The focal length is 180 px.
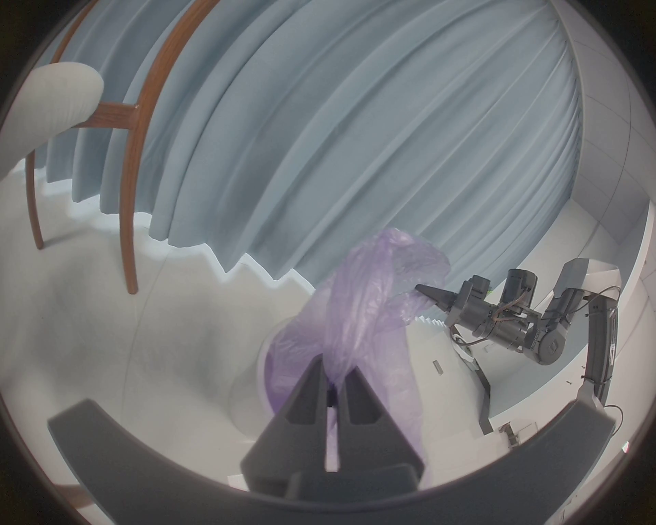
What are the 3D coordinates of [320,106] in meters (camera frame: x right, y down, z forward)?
(-0.019, -0.360, 0.322)

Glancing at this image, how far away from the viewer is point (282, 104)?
0.335m

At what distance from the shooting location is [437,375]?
943 mm

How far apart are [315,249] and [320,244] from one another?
3.1cm

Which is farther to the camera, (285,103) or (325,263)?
(325,263)

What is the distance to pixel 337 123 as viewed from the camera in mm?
393

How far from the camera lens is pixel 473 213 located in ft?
2.190

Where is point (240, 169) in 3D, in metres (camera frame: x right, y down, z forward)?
(-0.236, -0.251, 0.409)

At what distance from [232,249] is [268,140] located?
315 millimetres

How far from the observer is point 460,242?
85.6cm

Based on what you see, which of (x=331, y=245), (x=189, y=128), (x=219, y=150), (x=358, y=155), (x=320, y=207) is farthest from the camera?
(x=331, y=245)

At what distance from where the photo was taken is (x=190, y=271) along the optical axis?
0.443 metres

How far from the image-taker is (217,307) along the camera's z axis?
1.430 feet

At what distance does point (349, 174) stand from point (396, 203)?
0.197 metres

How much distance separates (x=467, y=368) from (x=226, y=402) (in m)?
2.267

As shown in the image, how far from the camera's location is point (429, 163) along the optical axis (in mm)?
471

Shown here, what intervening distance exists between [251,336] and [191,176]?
44.2 cm

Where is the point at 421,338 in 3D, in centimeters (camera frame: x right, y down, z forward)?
(69.0, 56.1, 116.9)

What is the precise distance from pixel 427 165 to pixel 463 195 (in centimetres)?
35.1

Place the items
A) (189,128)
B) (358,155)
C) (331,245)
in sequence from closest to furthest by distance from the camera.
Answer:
(189,128), (358,155), (331,245)

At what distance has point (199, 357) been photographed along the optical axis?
318mm

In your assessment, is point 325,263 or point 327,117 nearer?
point 327,117

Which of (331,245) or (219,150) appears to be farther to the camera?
(331,245)
